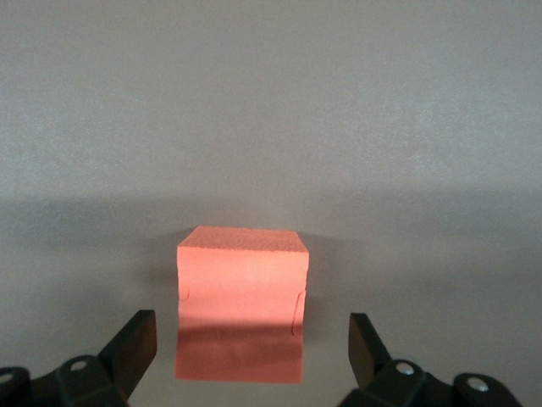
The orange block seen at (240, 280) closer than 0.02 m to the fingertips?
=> No.
